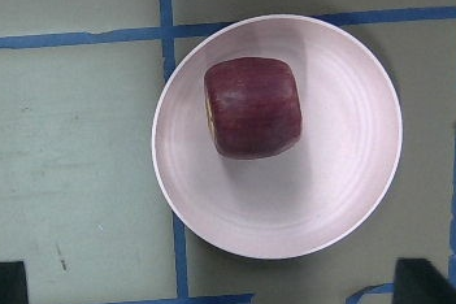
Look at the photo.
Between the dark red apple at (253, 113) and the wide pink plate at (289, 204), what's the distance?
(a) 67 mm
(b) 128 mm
b

